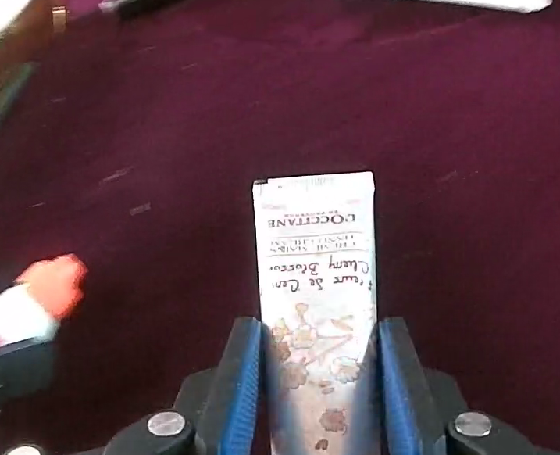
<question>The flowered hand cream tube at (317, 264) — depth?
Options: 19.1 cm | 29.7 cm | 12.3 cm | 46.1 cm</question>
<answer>12.3 cm</answer>
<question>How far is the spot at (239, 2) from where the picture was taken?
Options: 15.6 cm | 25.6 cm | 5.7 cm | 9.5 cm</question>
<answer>25.6 cm</answer>
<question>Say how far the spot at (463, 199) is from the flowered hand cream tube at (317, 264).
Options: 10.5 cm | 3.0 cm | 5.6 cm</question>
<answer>5.6 cm</answer>
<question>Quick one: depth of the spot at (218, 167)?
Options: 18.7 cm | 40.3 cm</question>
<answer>18.7 cm</answer>
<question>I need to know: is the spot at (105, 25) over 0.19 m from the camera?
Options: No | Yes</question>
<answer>Yes</answer>
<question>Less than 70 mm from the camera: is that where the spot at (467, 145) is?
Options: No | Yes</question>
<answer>No</answer>
